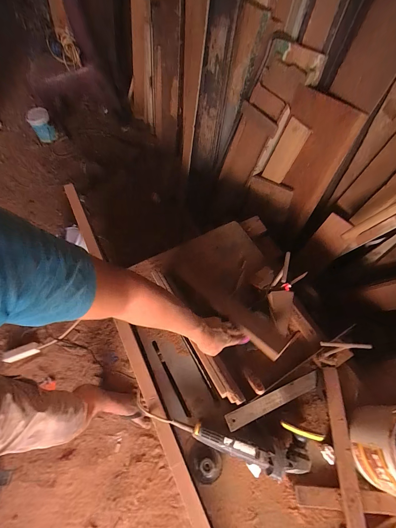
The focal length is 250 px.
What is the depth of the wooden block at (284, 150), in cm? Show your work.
Opposite edges: (301, 122), (267, 179)
True size ≈ 27.8 cm
Size in the image = √((301 − 267)² + (179 − 122)²) = 66 px
Depth = focal length × true size ÷ size in the image = 250 × 27.8 ÷ 66 = 105.3 cm
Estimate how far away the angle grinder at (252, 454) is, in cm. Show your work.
Opposite edges: (194, 438), (308, 449)
True size ≈ 27.1 cm
Size in the image = √((308 − 194)² + (449 − 438)²) = 115 px
Depth = focal length × true size ÷ size in the image = 250 × 27.1 ÷ 115 = 58.9 cm
